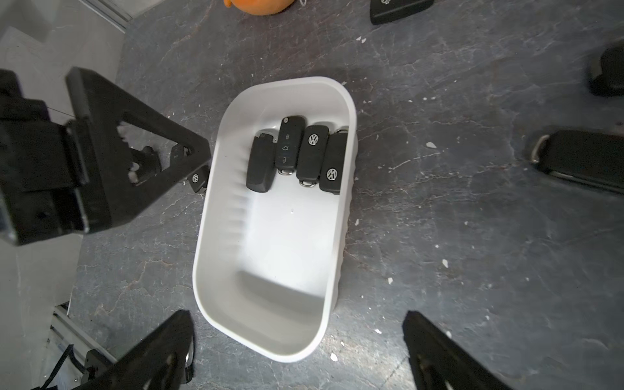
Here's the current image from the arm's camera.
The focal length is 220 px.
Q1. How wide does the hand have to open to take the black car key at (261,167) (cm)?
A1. 3.6 cm

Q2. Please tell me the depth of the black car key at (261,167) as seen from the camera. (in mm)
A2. 280 mm

